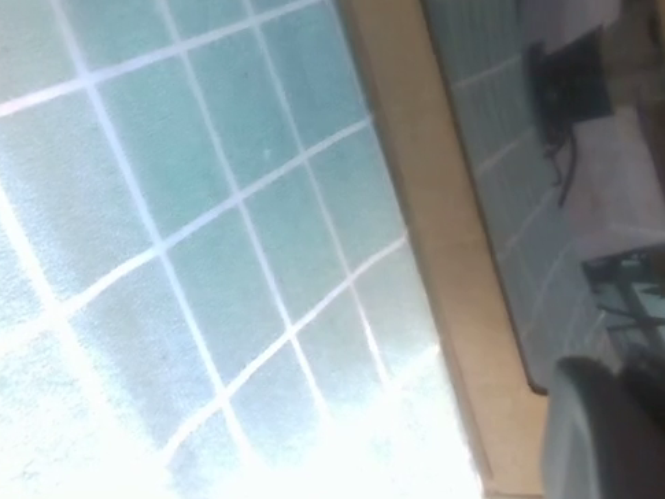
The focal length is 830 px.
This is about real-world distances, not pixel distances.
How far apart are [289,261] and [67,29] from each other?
103 mm

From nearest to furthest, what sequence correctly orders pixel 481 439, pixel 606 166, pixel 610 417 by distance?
pixel 610 417
pixel 606 166
pixel 481 439

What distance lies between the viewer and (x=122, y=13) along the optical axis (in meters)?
0.234

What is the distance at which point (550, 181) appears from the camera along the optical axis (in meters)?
0.304

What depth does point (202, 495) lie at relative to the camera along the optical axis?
23.1 cm

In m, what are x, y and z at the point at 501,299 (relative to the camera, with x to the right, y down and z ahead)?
(0.066, 0.020, 0.329)

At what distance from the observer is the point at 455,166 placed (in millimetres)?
319

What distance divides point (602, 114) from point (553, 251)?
0.053 m

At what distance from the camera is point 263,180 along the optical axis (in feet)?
0.898

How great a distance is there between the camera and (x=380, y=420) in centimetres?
30.8

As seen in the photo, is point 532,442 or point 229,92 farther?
point 532,442

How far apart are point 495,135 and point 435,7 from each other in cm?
5.1

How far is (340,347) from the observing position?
0.295 meters

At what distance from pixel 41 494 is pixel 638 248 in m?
0.212

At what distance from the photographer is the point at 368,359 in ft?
1.009

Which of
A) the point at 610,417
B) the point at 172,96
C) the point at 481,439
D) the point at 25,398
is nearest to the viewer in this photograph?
the point at 610,417

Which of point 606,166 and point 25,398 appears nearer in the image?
point 25,398

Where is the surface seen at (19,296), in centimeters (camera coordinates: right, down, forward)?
(-7.4, 1.1, 19.3)

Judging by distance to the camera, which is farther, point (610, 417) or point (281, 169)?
point (281, 169)

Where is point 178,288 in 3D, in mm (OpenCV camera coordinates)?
(-44, 11, 236)

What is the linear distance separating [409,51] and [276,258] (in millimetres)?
98

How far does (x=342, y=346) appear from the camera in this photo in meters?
0.295
